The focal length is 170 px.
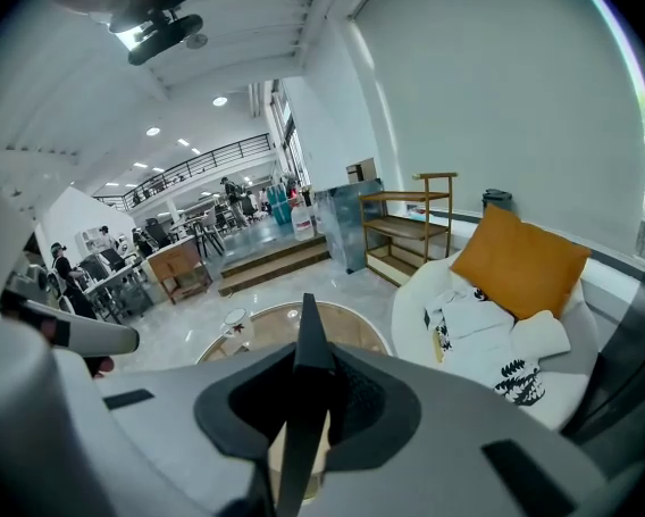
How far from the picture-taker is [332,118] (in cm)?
173.7

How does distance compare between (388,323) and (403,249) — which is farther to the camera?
(403,249)

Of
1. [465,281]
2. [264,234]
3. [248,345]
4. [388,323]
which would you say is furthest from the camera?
[264,234]

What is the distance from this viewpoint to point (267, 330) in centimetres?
63.0

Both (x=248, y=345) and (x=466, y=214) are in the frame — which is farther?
(x=466, y=214)

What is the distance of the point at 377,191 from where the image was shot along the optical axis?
143.0cm

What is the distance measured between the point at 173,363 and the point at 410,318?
1695mm

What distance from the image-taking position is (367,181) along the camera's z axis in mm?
1385

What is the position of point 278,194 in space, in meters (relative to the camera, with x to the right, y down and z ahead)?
(-0.922, -1.354, 3.460)

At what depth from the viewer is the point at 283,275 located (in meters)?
1.923

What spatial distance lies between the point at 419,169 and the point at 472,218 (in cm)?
58.4

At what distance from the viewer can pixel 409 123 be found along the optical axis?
3.647 ft

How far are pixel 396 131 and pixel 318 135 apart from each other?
140.7 cm

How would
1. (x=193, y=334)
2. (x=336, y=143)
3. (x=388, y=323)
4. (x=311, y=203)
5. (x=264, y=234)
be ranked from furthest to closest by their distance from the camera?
1. (x=264, y=234)
2. (x=311, y=203)
3. (x=336, y=143)
4. (x=193, y=334)
5. (x=388, y=323)

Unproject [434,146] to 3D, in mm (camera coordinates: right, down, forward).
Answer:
(836, -840, 1024)

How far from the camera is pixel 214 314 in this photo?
1511 millimetres

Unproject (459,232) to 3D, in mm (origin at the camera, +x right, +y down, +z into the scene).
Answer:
(916, -178, 974)

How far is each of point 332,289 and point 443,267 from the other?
890 mm

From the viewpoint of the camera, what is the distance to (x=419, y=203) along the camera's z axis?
1482mm

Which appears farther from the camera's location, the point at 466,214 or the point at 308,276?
the point at 308,276

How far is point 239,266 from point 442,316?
2124mm

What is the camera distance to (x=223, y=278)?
2.024 metres

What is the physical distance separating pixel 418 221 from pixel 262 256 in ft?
5.845
